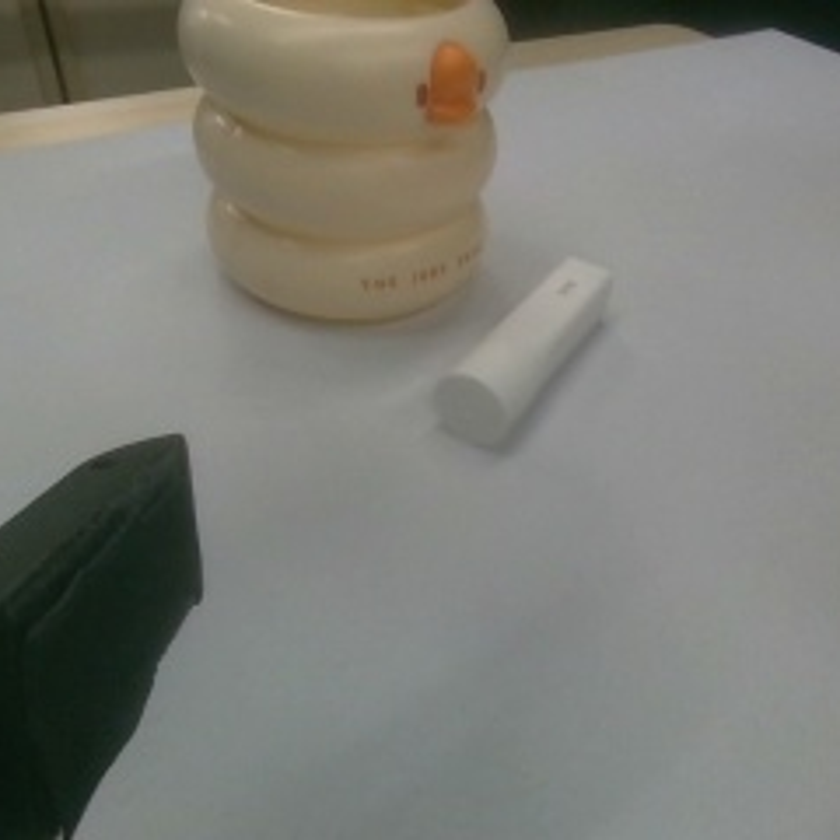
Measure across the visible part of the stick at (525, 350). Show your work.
True span ≈ 2.3 cm
Edge pixels: (495, 325), (552, 372)
Span in pixels = √((552 − 495)² + (372 − 325)²) = 74 px
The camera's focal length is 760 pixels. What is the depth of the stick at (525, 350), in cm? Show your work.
Depth = focal length × true span / span in pixels = 760 × 2.3 / 74 = 23.6 cm
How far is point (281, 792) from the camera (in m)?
0.15
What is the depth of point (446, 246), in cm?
25.9
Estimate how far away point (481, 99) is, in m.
0.23
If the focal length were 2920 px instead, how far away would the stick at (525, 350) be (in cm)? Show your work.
Depth = focal length × true span / span in pixels = 2920 × 2.3 / 74 = 90.8 cm
